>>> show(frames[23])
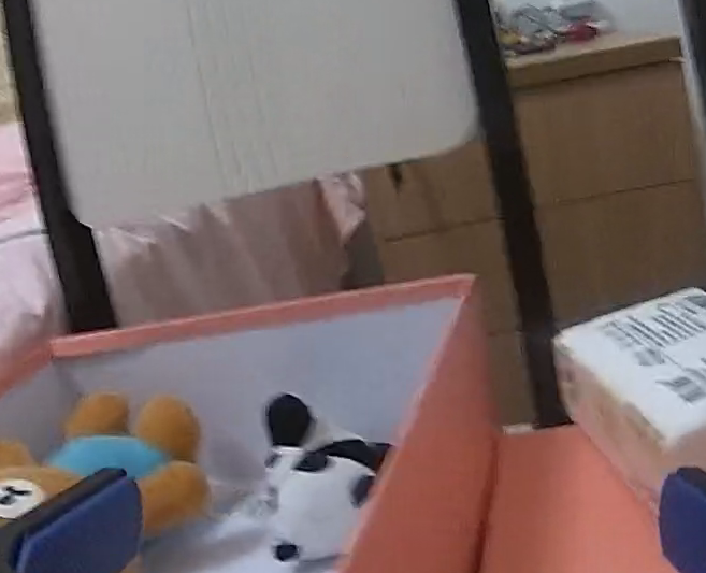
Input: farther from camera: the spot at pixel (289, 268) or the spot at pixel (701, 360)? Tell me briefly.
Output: The spot at pixel (289, 268) sits farther back.
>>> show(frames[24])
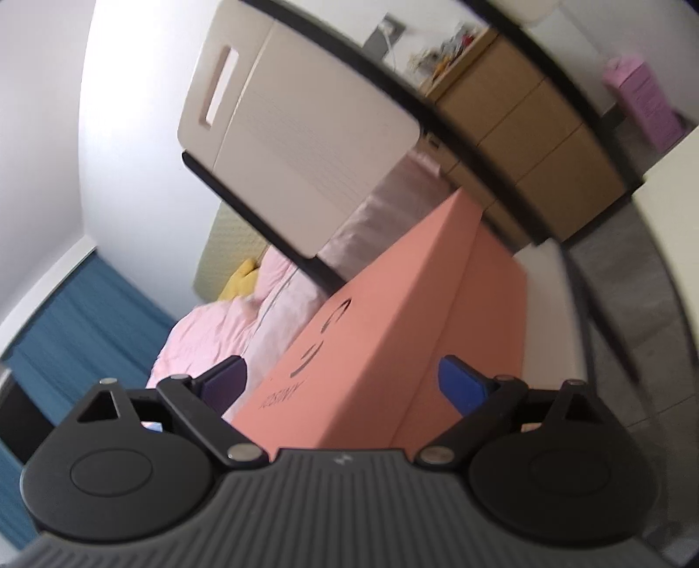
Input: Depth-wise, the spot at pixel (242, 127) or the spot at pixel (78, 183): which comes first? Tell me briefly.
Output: The spot at pixel (242, 127) is nearer the lens.
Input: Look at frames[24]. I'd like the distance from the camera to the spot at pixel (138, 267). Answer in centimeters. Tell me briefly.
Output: Estimated at 253.8 centimetres.
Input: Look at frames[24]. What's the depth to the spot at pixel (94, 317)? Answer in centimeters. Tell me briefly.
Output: It's 245.0 centimetres away.
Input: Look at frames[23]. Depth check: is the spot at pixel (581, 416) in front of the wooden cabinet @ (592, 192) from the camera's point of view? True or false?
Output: true
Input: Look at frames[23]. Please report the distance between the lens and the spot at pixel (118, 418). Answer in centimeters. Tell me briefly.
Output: Estimated at 49.3 centimetres.
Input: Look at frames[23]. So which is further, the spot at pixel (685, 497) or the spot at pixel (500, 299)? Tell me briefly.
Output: I think the spot at pixel (500, 299).
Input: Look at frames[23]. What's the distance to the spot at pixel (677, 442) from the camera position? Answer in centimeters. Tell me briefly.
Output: Approximately 26.4 centimetres.
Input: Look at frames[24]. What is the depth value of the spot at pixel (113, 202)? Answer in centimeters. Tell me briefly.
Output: It's about 206.3 centimetres away.
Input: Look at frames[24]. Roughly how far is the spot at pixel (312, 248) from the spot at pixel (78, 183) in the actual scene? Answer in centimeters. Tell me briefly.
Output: roughly 291.3 centimetres
